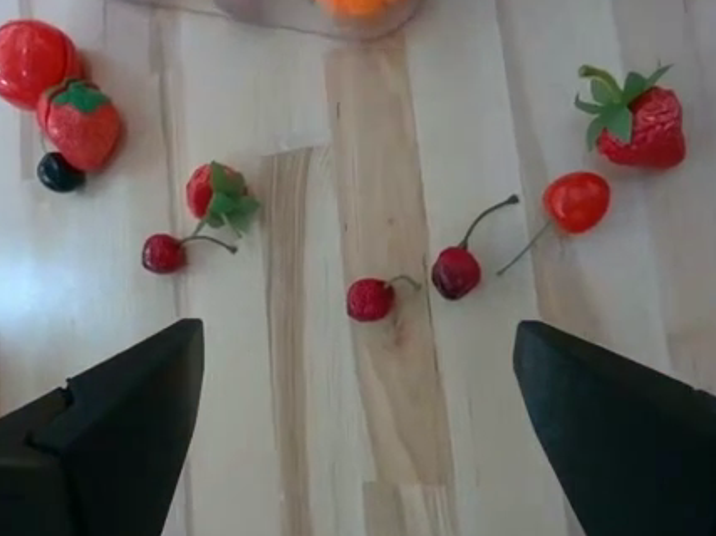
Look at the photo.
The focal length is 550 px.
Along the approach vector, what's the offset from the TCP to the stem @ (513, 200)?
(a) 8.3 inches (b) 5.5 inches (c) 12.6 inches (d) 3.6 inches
b
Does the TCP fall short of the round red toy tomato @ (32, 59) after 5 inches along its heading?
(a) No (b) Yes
b
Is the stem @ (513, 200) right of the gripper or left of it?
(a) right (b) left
a
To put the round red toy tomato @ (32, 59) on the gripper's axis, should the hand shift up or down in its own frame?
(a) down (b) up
b
